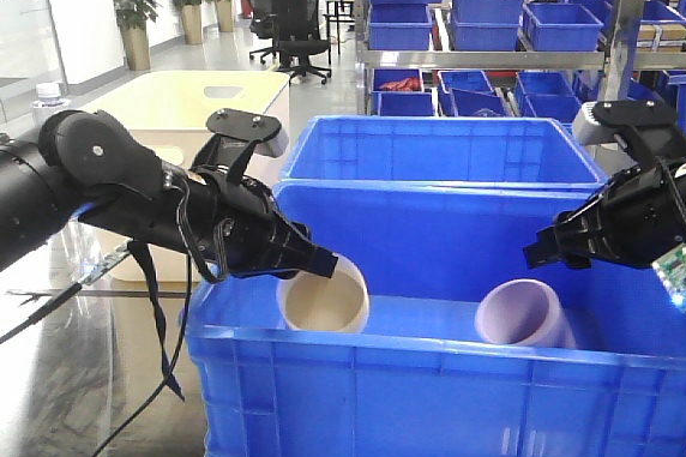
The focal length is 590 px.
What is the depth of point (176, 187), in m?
0.382
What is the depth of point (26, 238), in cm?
30.0
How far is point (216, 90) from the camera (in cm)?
106.8
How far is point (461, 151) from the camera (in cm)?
104.2
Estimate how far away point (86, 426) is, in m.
0.602
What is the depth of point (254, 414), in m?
0.496
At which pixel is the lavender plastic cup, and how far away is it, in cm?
(510, 308), 60.6 cm
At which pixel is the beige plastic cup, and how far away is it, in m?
(324, 304), 0.601 m
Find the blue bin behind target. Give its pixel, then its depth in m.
(330, 148), 1.053 m
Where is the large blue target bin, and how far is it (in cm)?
(411, 410), 48.4 cm
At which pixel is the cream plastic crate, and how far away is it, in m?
(169, 109), 1.083 m
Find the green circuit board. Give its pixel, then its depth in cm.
(680, 274), 36.6 cm
